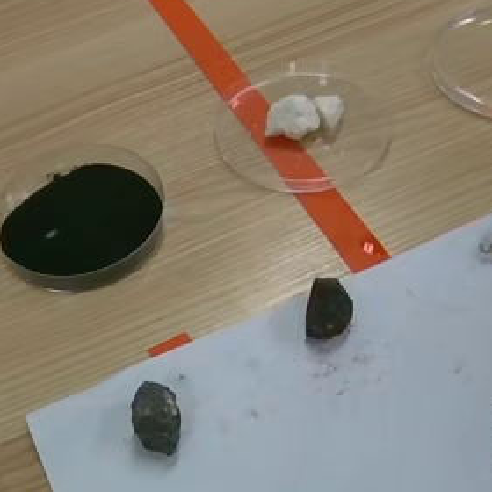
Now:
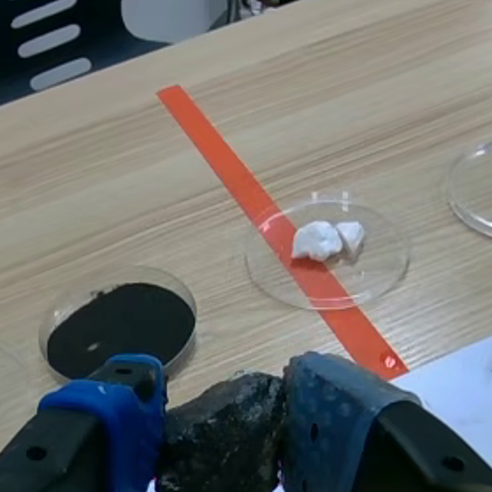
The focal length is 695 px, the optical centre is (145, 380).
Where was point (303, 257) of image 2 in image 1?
[277, 135]
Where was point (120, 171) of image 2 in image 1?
[73, 39]
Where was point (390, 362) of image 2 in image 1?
[369, 249]
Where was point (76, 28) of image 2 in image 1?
out of view
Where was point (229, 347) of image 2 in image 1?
[199, 233]
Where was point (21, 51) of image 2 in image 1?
out of view
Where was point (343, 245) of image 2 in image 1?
[321, 121]
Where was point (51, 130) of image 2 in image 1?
out of view
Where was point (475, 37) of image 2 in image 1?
out of view
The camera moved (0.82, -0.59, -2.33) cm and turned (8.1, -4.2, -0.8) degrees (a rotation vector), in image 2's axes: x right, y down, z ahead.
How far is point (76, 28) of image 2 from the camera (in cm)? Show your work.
Same point in image 1: out of view, so can't triangulate
Estimated depth: about 113.2 cm
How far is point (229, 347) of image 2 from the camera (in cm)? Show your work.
Same point in image 1: (199, 233)
Lens distortion: small
With the camera's turn undone = (199, 233) rotated by (-8.1, 4.2, 0.8) degrees = (251, 334)
Disparity in x = 251 - 229 = 22 px
Pixels from centre = 251 - 145 = 106 px
Depth = (focal length * move right - pixels from centre * move ahead) / disparity = (695 * 0.82 - 106 * (-2.33)) / 22 = (569.9 - (-246.98)) / 22 = 816.88 / 22 = 37.1 cm
